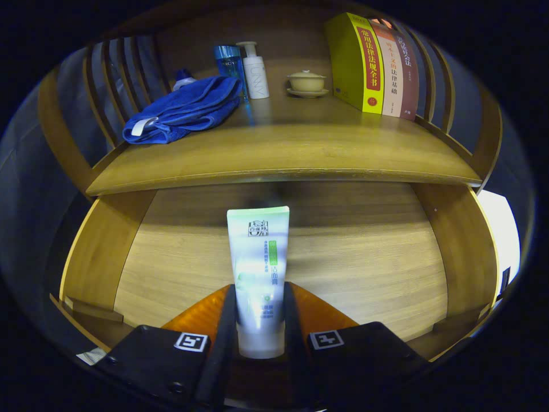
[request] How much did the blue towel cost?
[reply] I can't tell the towel's price from the photo.
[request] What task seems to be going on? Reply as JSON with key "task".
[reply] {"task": "moving a white and green tube with the gripper"}
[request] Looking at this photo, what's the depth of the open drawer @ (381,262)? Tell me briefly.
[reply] About 21.5cm.
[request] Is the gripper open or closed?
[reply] Closed around an object
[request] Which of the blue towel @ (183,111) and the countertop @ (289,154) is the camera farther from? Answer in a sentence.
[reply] That's the blue towel.
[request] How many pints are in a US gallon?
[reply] Eight pints
